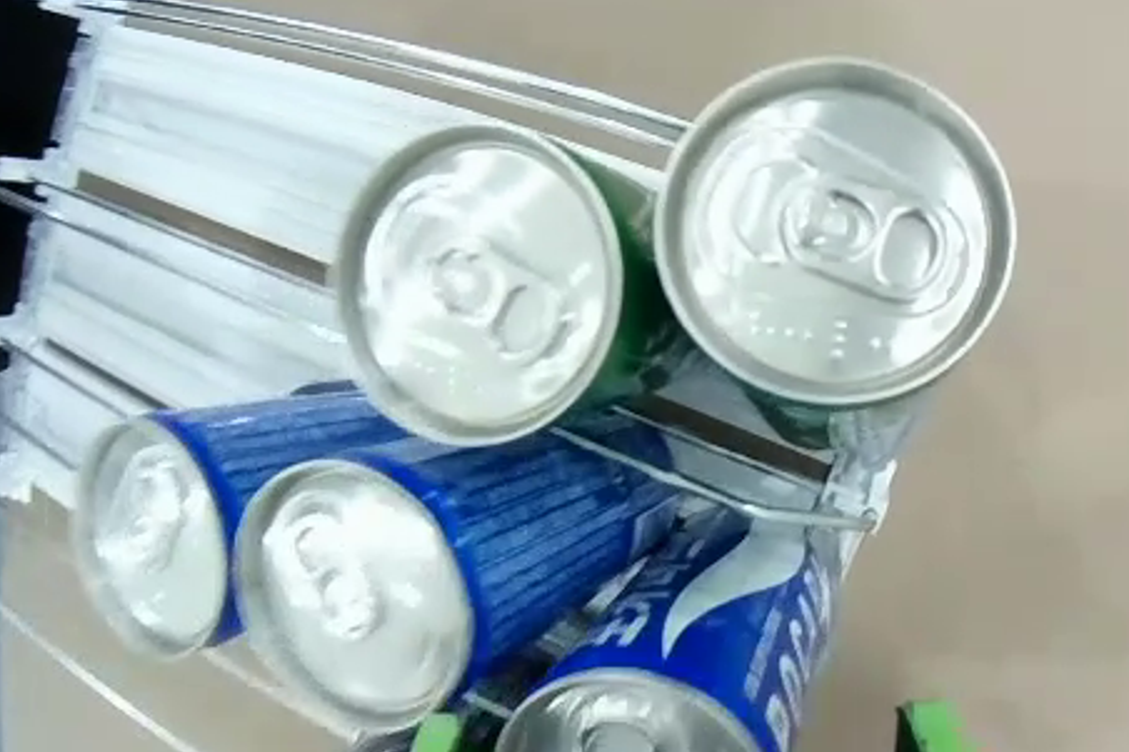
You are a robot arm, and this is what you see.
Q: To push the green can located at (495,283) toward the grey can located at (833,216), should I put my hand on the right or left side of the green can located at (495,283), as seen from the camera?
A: Left.
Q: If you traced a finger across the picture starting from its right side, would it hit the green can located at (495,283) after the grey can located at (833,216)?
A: Yes.
